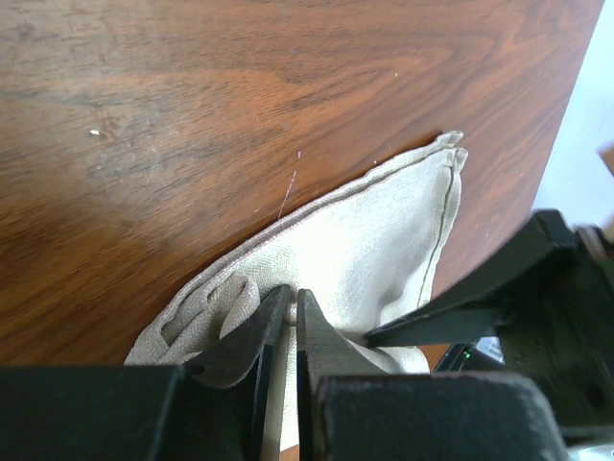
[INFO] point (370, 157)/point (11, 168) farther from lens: Point (370, 157)
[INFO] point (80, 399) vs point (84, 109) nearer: Point (80, 399)
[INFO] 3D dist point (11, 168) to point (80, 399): 6 cm
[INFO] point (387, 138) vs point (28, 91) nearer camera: Point (28, 91)
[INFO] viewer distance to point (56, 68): 7 cm
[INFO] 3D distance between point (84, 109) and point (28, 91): 1 cm
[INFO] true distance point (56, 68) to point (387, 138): 13 cm
